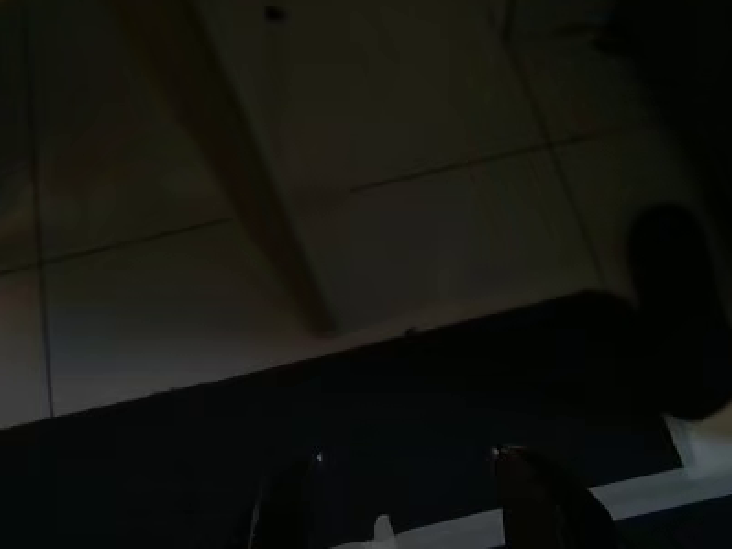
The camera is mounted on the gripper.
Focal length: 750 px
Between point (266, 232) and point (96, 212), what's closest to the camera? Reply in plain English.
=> Point (266, 232) sits closer.
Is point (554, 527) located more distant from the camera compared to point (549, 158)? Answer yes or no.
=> no
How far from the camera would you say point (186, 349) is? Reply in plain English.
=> 0.679 m from the camera.
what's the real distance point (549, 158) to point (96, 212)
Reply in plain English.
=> That's roughly 0.458 m.
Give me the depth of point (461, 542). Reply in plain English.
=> 0.579 m.
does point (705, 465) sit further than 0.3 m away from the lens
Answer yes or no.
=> yes
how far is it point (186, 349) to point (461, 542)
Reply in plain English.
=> They're about 0.298 m apart.
